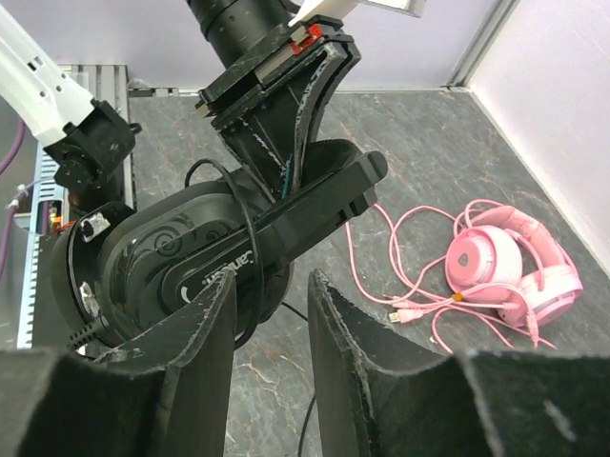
The spot at <30, 103> — depth?
[a] 224 mm [b] 386 mm
Answer: b
Compute the depth of the spot at <447, 92> in camera coordinates.
[a] 1630 mm [b] 896 mm
Answer: b
If I'm looking through this camera, how far away is the spot at <42, 347>?
[a] 822 mm [b] 216 mm [c] 422 mm [d] 1601 mm
Answer: c
distance from camera to the spot at <600, 129>?
[a] 704 mm [b] 1451 mm [c] 1011 mm [d] 490 mm
Answer: a
